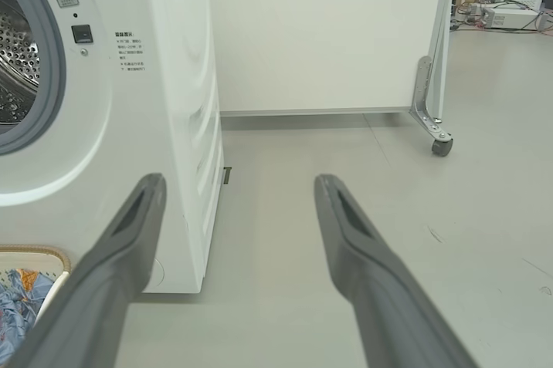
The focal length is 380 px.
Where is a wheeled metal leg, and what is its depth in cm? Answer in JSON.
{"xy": [419, 103], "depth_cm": 111.6}
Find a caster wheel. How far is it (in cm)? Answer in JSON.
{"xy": [439, 146], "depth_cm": 100.9}
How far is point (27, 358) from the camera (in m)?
0.061
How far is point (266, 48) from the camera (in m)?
1.060
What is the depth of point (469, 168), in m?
0.964
